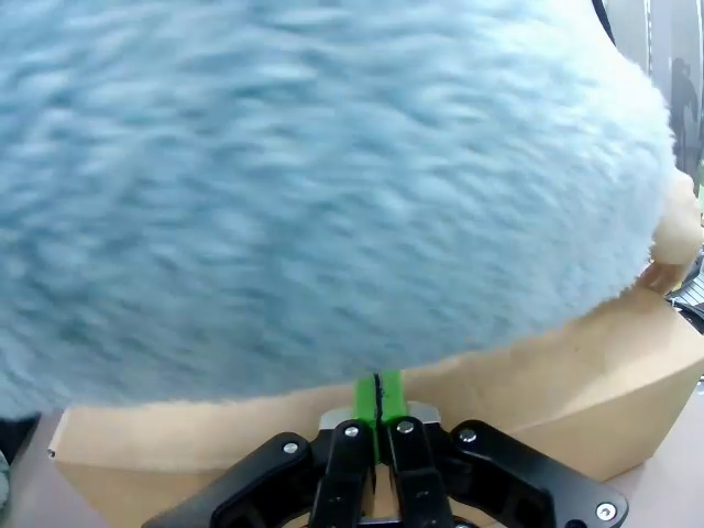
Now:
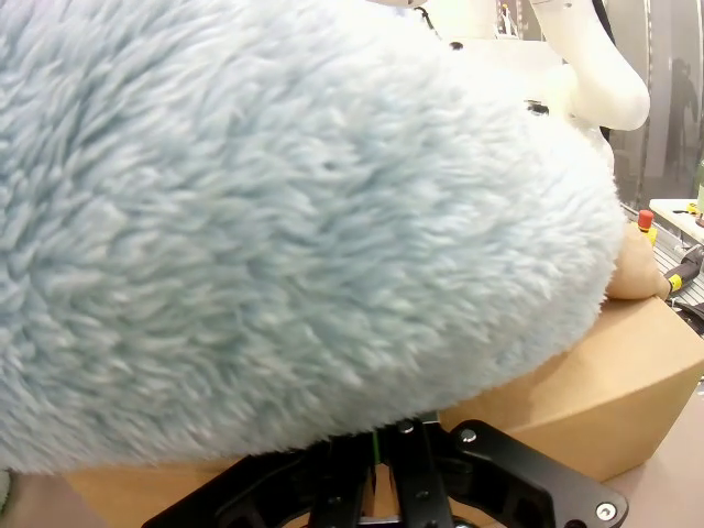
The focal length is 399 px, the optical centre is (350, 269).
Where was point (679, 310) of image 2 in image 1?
[680, 310]
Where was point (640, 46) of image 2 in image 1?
[640, 46]
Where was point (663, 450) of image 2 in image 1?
[664, 450]
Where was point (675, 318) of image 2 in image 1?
[675, 317]
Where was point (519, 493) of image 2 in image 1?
on the gripper
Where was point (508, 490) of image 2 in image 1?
on the gripper
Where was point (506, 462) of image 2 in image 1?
on the gripper
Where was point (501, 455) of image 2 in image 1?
on the gripper
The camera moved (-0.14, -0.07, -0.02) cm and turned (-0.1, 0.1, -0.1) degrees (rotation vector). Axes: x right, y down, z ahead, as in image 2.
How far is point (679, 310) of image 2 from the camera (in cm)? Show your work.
Match in image 1: (680, 310)
Lens distortion: too large to triangulate
Depth ≈ 53.6 cm
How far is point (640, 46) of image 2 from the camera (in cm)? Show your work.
Match in image 1: (640, 46)
Lens distortion: too large to triangulate
Depth ≈ 224.4 cm
